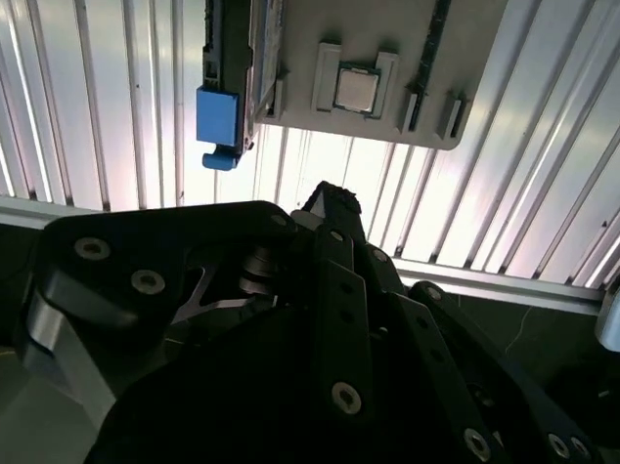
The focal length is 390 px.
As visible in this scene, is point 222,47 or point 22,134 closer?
point 222,47

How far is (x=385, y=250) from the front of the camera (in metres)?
0.43

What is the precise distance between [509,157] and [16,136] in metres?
0.48

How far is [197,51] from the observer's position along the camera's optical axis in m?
0.33

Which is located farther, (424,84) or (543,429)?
(424,84)

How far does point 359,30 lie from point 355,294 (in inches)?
10.92

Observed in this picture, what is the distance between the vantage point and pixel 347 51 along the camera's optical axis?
31.4cm

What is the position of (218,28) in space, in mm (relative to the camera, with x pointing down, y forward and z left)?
(-95, 179, 43)

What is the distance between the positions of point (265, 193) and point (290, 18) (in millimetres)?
163

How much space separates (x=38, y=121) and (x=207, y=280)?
375 mm

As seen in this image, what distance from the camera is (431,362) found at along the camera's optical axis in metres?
0.08

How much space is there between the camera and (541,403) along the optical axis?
0.09m

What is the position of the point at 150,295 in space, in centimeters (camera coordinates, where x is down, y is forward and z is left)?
(1.2, 7.1, 2.9)

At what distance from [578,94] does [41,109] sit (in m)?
0.49

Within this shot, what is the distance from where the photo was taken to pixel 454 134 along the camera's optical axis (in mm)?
328

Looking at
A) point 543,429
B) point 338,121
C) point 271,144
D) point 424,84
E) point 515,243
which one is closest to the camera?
point 543,429

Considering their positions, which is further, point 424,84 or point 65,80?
point 65,80

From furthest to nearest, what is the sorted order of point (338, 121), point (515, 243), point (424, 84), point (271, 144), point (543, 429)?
point (515, 243)
point (271, 144)
point (338, 121)
point (424, 84)
point (543, 429)

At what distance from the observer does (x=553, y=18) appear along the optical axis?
0.996 ft

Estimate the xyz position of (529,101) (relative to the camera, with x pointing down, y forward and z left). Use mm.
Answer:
(-115, 337, -192)

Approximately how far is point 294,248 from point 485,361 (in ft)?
0.19

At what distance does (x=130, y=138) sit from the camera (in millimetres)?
373

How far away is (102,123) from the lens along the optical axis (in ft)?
1.20
